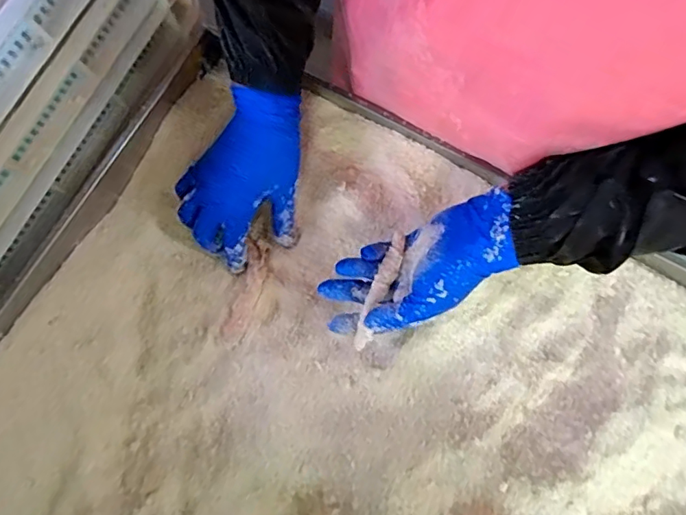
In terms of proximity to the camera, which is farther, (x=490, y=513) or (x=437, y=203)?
(x=437, y=203)

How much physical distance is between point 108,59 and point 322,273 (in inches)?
10.74

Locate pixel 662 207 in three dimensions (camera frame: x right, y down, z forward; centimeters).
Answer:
(20.5, -3.2, 31.5)

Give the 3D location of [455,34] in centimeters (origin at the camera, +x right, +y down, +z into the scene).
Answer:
(5.8, -11.5, 25.1)

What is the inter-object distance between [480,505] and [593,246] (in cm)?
24.5

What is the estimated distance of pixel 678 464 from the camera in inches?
17.94

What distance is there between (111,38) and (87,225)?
7.01 inches

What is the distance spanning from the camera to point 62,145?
451 millimetres

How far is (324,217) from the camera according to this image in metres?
0.496

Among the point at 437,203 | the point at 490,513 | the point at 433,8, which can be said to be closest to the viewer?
the point at 433,8

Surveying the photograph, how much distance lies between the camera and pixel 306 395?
48.2cm

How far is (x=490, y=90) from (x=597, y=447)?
0.331m

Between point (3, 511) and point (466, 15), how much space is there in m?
0.548

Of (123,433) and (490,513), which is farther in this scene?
(123,433)

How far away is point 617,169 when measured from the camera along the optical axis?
0.331m

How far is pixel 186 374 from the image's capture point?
507 millimetres

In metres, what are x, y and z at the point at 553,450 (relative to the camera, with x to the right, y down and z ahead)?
(0.186, 0.168, 0.454)

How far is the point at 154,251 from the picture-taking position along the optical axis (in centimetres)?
51.6

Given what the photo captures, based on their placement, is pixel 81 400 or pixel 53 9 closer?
pixel 53 9

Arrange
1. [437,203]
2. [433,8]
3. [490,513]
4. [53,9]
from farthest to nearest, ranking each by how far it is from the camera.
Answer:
[437,203] → [490,513] → [53,9] → [433,8]

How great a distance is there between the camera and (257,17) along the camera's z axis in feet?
1.289

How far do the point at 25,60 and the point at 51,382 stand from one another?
282 mm

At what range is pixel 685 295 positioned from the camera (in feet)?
1.564
